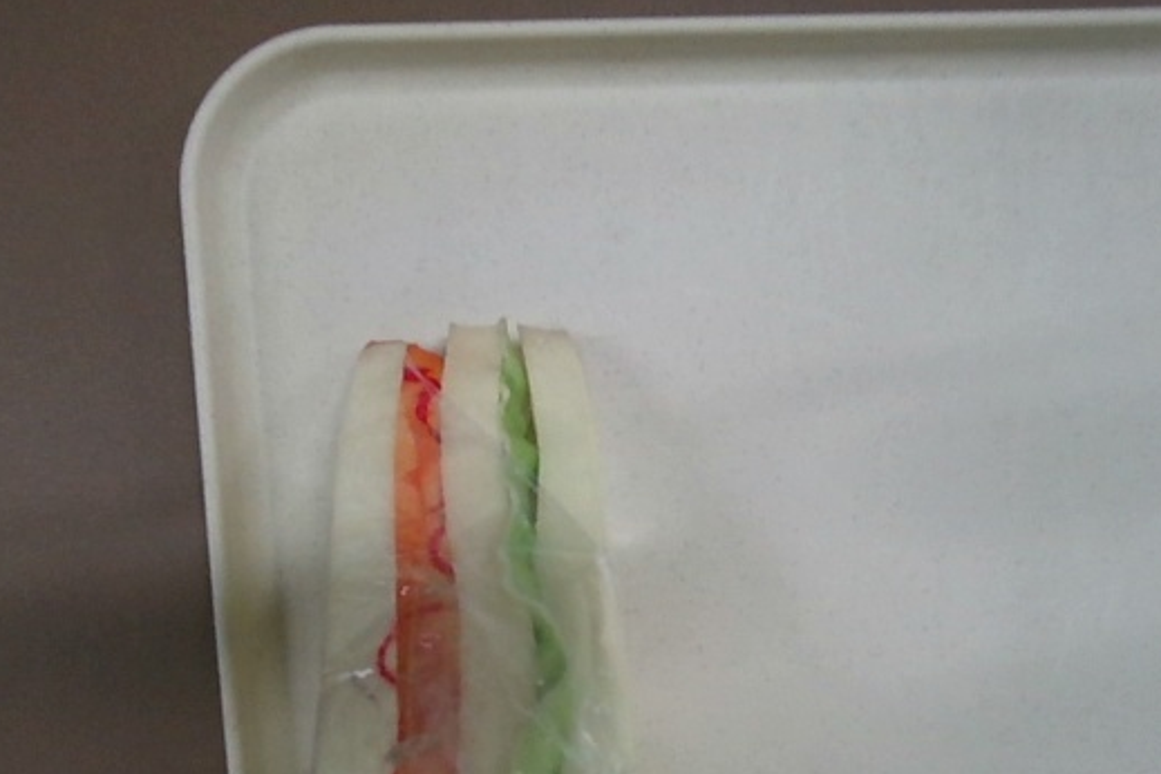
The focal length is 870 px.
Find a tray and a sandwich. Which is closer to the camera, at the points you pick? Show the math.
Tray: at (940, 403), depth ≈ 20.7 cm
Sandwich: at (470, 694), depth ≈ 14.5 cm
Comparison: 14.5 < 20.7
Closer: sandwich
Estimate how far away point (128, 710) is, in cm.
20.0
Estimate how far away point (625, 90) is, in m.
0.198
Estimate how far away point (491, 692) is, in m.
0.145
